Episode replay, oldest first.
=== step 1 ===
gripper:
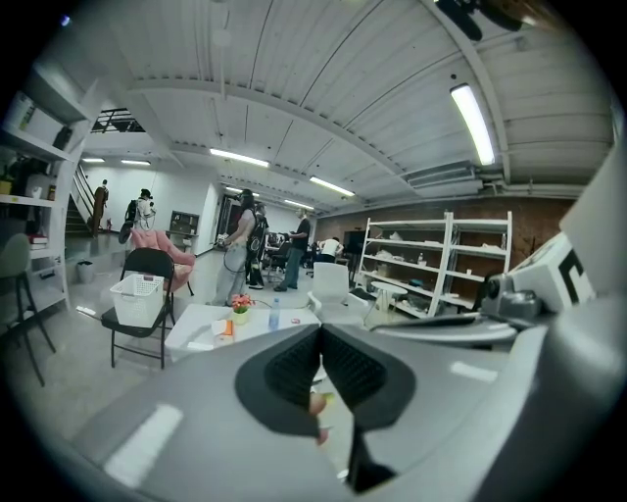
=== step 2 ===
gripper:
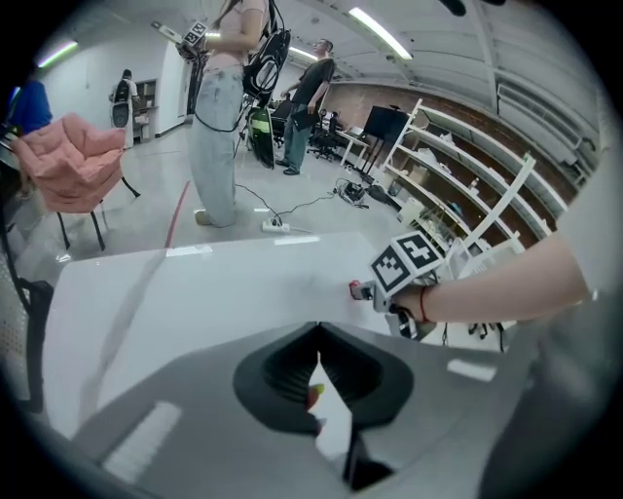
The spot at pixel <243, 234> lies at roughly 3 feet from the camera.
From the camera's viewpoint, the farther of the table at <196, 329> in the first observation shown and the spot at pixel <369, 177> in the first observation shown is the spot at pixel <369, 177> in the first observation shown.
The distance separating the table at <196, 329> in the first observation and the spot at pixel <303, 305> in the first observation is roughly 6 feet.
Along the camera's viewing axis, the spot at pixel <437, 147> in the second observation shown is 6 feet out.
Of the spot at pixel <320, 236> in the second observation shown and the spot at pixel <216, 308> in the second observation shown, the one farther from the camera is the spot at pixel <320, 236> in the second observation shown.
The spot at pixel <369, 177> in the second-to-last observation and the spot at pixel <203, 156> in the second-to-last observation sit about 15 feet from each other.
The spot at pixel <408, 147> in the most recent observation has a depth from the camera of 8 feet.
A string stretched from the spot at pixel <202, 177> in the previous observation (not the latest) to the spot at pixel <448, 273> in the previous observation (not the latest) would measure 21 feet.
